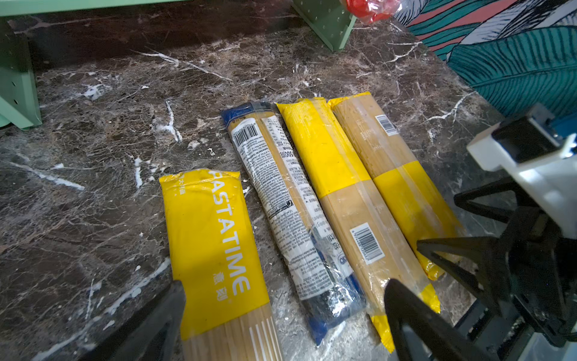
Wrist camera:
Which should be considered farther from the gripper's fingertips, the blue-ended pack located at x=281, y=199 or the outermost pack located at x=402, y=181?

the outermost pack

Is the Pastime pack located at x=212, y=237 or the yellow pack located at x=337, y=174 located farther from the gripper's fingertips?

the yellow pack

